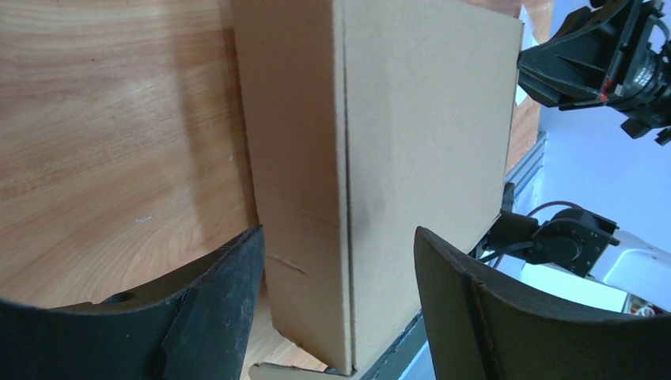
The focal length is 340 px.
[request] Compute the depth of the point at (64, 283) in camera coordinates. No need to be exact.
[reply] 14 centimetres
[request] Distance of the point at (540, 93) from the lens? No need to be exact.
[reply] 34 centimetres
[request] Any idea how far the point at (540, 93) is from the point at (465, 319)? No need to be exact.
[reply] 33 centimetres
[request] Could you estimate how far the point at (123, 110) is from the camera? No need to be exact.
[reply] 14 centimetres
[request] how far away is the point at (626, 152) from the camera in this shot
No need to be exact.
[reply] 61 centimetres
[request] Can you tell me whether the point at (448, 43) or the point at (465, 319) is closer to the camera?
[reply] the point at (465, 319)
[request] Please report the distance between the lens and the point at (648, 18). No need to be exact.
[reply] 30 centimetres
